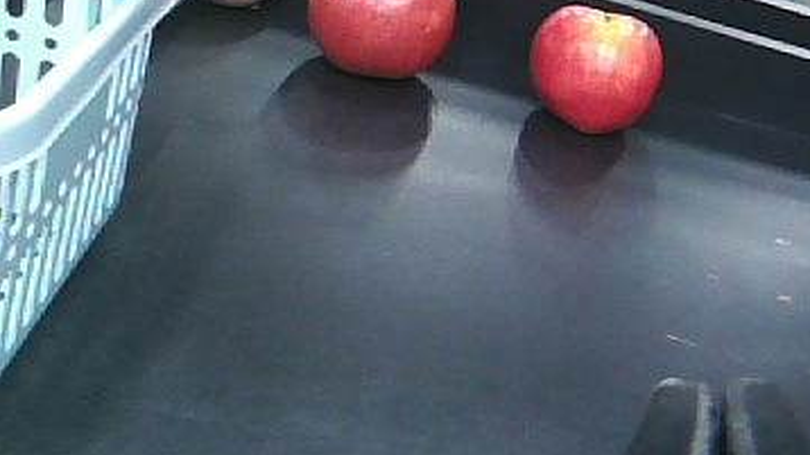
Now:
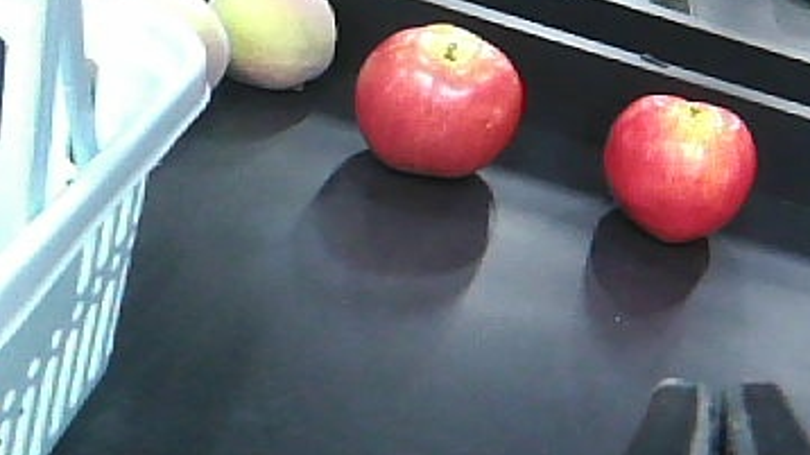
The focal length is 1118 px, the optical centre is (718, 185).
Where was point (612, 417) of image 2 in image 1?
[539, 256]
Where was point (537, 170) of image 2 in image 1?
[471, 76]
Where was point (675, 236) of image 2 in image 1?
[594, 127]
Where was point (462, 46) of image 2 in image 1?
out of view
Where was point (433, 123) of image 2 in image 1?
[377, 27]
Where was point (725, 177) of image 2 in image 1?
[635, 73]
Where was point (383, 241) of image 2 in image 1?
[339, 125]
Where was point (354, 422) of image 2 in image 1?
[324, 251]
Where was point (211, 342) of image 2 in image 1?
[200, 193]
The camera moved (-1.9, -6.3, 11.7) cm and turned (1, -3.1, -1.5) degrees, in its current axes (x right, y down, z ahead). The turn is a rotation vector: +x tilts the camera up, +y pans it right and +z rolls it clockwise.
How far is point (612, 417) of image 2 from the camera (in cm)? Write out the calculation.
Match in image 1: (539, 256)
Lens distortion: small
With the camera's turn undone = (539, 256) rotated by (-1, 3.1, 1.5) degrees = (598, 271)
Disparity in y = 271 - 417 = -146 px
Pixels from centre = 271 - 185 = 86 px
Depth = (focal length * move down - pixels from centre * move ahead) / disparity = (1118 * (-6.3) - 86 * 11.7) / (-146) = (-7043.4 - 1006.2) / (-146) = -8049.6 / (-146) = 55.1 cm
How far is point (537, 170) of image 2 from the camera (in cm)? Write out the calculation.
Match in image 1: (471, 76)
Lens distortion: small
With the camera's turn undone = (471, 76) rotated by (-1, 3.1, 1.5) degrees = (537, 91)
Disparity in y = 91 - 170 = -79 px
Pixels from centre = 91 - 185 = -94 px
Depth = (focal length * move down - pixels from centre * move ahead) / disparity = (1118 * (-6.3) - (-94) * 11.7) / (-79) = (-7043.4 - (-1099.8)) / (-79) = -5943.6 / (-79) = 75.2 cm
